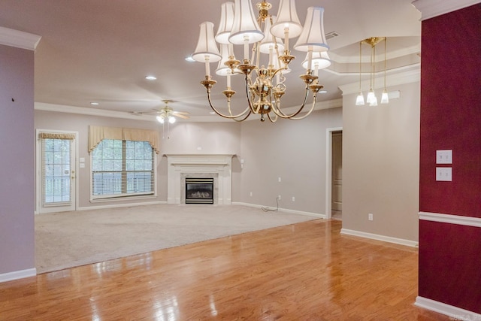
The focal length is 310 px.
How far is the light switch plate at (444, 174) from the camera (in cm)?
260.9
